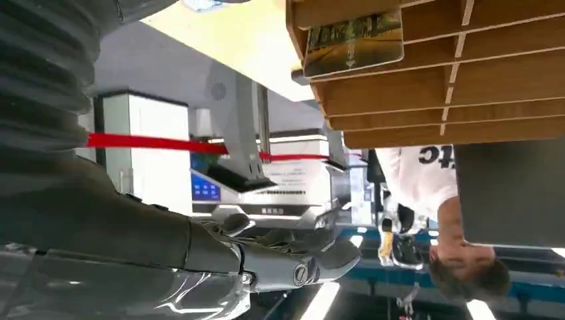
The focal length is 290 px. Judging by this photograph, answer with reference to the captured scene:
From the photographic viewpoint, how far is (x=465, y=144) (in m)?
0.30

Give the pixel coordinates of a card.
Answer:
[353, 35]
